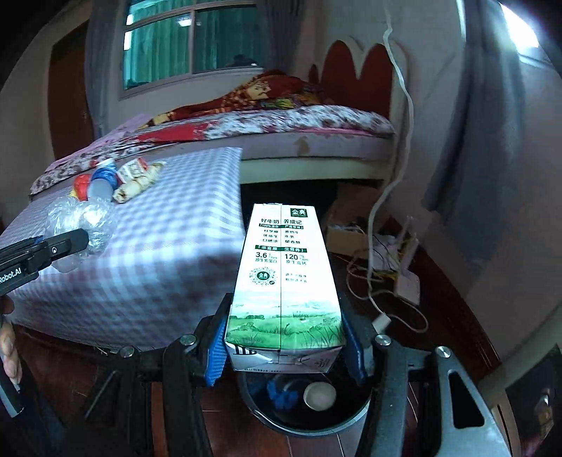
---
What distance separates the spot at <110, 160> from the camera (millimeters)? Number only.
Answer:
391
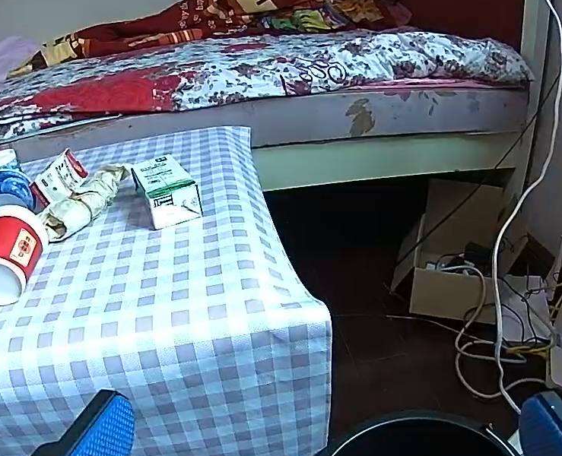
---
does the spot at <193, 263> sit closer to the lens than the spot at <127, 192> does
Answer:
Yep
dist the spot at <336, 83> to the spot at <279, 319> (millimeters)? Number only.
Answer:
657
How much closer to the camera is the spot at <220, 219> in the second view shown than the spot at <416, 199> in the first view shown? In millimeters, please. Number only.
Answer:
311
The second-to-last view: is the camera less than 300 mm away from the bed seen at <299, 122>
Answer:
Nope
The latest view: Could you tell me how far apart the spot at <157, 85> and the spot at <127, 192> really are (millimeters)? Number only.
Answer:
356
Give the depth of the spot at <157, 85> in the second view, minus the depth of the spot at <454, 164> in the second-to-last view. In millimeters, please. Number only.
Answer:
424
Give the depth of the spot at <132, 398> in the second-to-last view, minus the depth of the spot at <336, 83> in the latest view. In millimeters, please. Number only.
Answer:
-851
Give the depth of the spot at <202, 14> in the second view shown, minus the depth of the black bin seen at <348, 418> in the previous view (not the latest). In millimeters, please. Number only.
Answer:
1409
